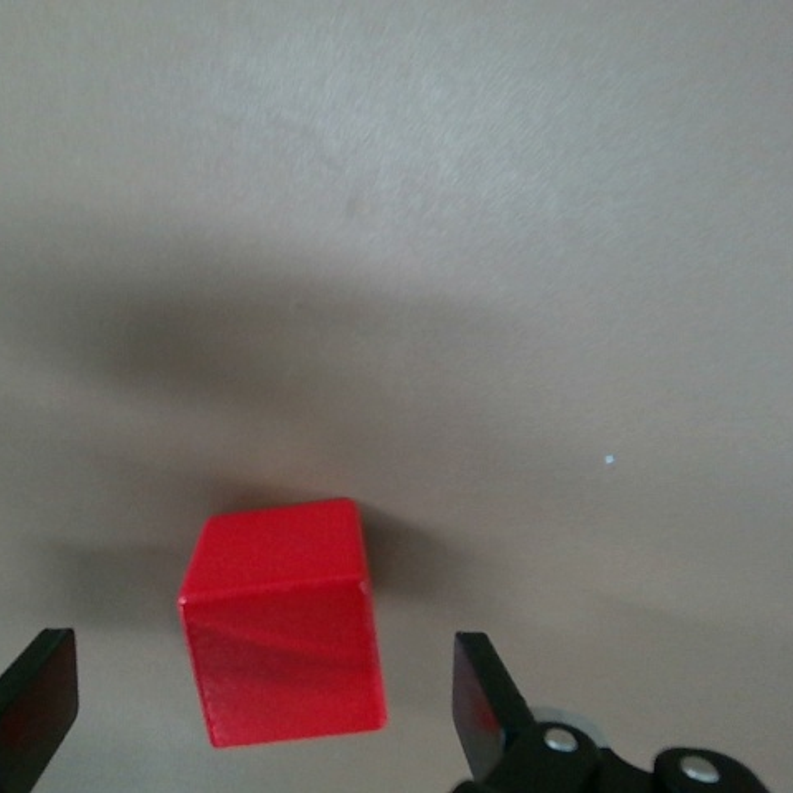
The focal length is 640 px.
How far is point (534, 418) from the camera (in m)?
0.196
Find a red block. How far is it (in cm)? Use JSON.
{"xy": [275, 602], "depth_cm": 15.7}
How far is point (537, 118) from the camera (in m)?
0.172
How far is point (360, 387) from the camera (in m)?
0.193
